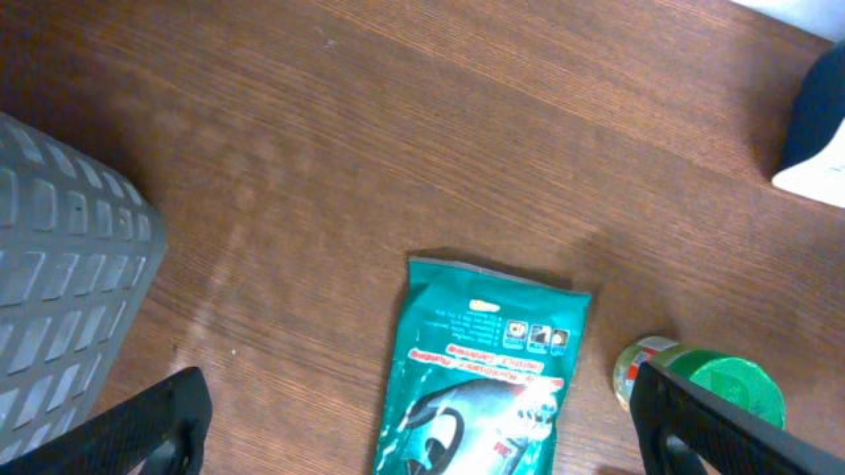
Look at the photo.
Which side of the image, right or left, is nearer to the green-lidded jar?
Right

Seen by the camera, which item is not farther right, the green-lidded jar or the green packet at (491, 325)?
The green packet

